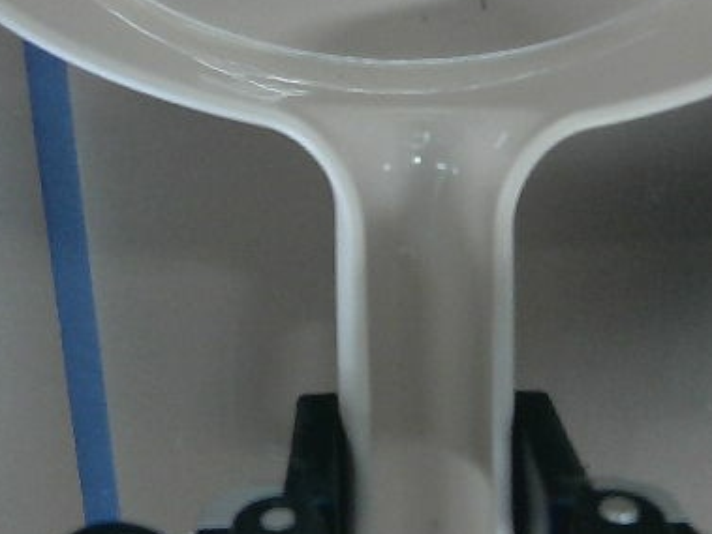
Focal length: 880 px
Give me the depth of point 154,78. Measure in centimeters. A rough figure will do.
16 centimeters
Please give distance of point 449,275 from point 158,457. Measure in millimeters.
128 millimeters
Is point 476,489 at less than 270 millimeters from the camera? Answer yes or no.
Yes
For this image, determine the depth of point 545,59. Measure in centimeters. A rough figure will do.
21 centimeters
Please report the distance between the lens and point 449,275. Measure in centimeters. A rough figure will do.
16 centimeters
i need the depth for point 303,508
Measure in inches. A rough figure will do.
5 inches
